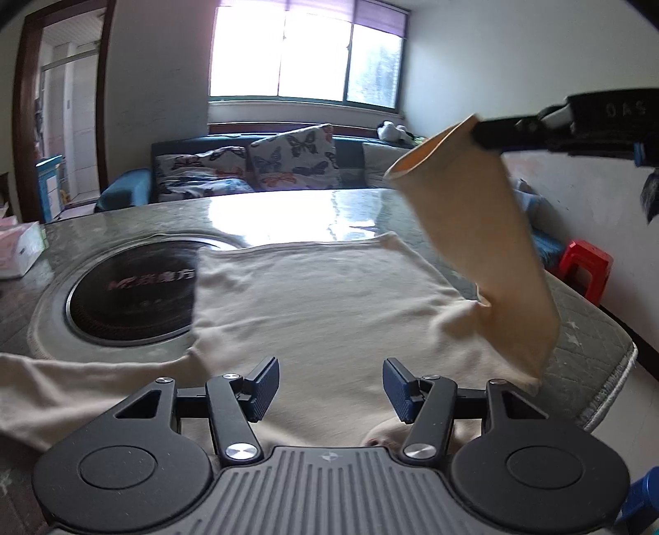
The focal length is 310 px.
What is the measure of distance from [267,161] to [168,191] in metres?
0.69

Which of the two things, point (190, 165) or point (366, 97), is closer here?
point (190, 165)

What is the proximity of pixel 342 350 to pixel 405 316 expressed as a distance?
80 millimetres

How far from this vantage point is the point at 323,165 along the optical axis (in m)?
2.01

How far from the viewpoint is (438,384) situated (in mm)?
96

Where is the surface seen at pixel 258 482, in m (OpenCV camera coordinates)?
(-0.015, 0.039, 0.052)

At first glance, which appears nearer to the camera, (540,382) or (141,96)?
(540,382)

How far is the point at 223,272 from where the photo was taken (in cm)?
32.9

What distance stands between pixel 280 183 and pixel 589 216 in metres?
2.08

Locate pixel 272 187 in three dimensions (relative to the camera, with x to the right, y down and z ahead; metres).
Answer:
(-0.390, -0.668, 1.895)

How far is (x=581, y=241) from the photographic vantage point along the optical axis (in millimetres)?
1354

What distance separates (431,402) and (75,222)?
708mm

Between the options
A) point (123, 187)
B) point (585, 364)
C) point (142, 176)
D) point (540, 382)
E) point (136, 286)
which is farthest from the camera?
point (142, 176)

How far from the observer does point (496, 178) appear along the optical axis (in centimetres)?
17.0

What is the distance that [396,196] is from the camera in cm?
73.4

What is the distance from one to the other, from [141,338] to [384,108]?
11.155ft

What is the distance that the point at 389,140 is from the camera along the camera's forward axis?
7.663 feet

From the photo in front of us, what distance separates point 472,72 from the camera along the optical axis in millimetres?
1943

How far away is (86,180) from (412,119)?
424.3 cm

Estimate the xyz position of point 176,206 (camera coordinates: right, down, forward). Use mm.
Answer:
(-317, -172, 552)

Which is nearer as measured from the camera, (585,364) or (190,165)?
(585,364)

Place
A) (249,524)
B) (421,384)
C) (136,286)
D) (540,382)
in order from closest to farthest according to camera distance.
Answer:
(249,524), (421,384), (540,382), (136,286)

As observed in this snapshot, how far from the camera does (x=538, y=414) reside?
0.223 feet
